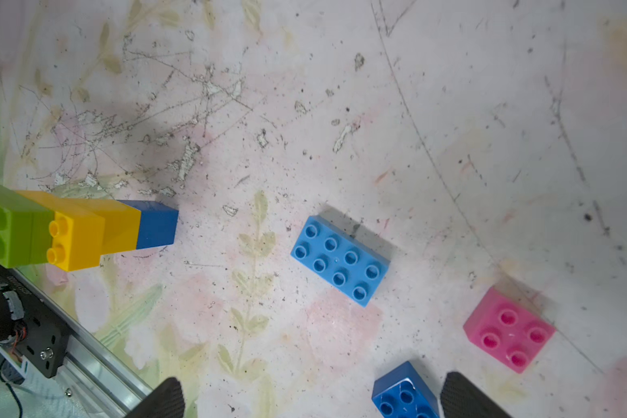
The yellow block located at (77, 225): which way does the dark blue brick located at (402, 397) have to move to get there, right or left? Format: JSON
Answer: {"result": "left"}
Need to move the gripper away from the pink brick located at (510, 333) — which way sideways should it go? Format: JSON
Answer: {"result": "left"}
The dark blue brick located at (402, 397) doesn't move. Which direction in the frame, up or down, does the pink brick located at (510, 333) have to travel to reach it? Format: JSON
Answer: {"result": "down"}
When the yellow block located at (77, 225) is moved to the dark blue brick located at (402, 397), is the motion up or down in the image? Format: JSON
Answer: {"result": "down"}
